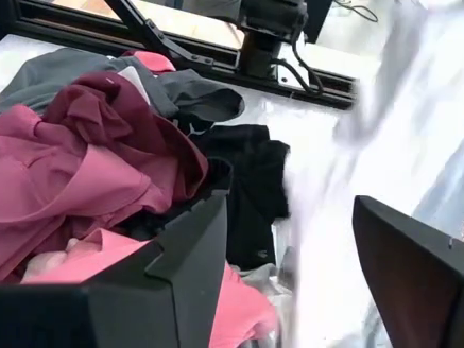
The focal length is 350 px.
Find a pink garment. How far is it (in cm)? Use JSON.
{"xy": [37, 181], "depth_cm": 24.1}
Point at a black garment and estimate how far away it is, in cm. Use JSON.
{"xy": [240, 144], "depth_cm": 38.4}
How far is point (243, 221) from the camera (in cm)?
33.2
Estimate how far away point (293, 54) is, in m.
0.537
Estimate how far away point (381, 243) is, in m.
0.086
